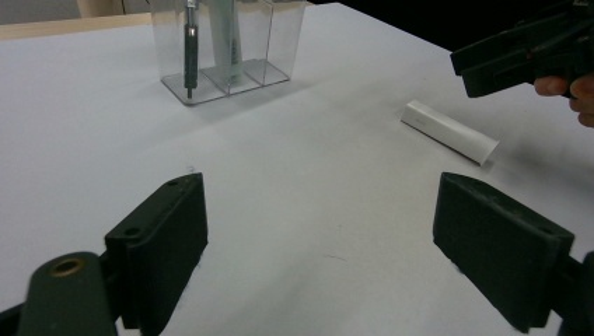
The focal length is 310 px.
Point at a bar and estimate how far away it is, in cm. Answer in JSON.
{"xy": [449, 132], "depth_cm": 28.7}
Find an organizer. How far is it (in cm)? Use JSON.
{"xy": [280, 42], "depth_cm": 29.5}
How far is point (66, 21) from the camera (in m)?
0.399
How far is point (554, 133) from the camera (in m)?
0.363
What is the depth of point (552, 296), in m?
0.065
